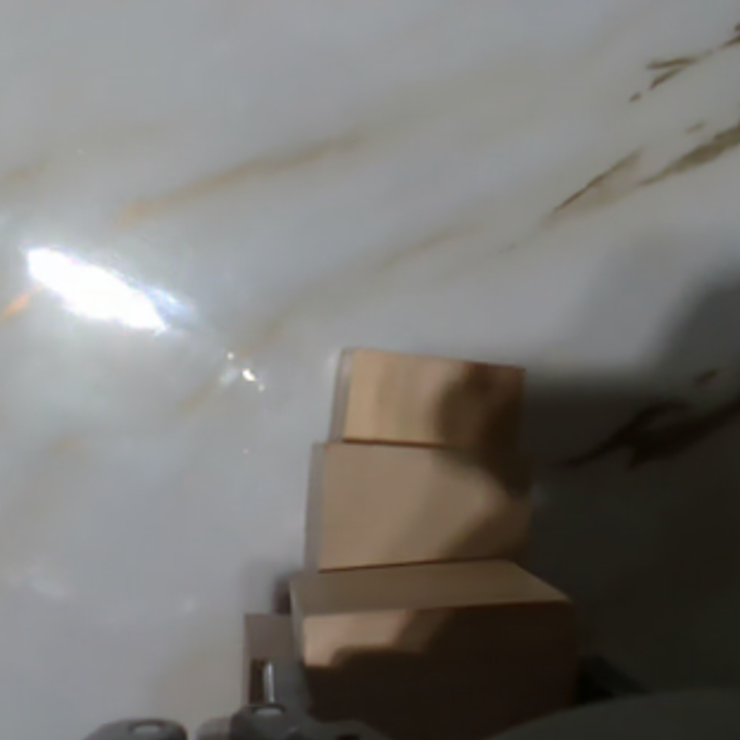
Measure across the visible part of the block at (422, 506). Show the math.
Actual size: about 6.0 cm
Edge pixels: (310, 506), (529, 506)
Apparent size = 529 - 310 = 219 px
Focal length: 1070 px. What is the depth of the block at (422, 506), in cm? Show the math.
Depth = focal length * actual size / apparent size = 1070 * 6.0 / 219 = 29.3 cm
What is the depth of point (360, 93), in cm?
34.0
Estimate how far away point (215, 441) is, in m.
0.348
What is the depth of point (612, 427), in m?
0.349
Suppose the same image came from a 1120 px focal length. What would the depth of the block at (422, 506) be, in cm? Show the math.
Depth = focal length * actual size / apparent size = 1120 * 6.0 / 219 = 30.7 cm
